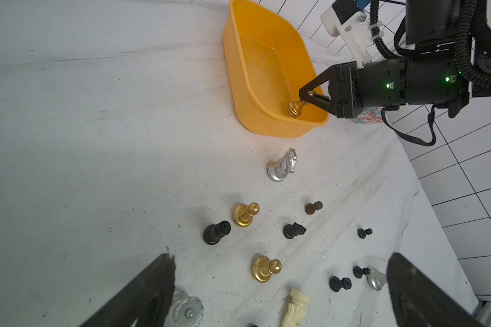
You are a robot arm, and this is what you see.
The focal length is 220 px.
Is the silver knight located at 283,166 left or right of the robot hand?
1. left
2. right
2. right

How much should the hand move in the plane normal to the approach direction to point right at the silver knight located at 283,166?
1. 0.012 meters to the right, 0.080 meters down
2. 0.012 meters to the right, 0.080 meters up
1. 0.012 meters to the right, 0.080 meters down

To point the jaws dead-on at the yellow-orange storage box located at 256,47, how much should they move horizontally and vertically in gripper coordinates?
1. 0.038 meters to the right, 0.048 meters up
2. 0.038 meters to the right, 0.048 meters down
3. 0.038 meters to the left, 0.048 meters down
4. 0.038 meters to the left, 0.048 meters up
4. 0.038 meters to the left, 0.048 meters up

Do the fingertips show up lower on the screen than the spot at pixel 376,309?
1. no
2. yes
1. no

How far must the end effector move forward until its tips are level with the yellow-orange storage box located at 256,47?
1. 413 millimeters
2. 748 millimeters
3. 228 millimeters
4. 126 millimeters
1. 413 millimeters

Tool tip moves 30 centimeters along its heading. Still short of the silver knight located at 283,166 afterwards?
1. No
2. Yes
1. No

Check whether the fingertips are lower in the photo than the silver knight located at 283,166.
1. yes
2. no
1. yes

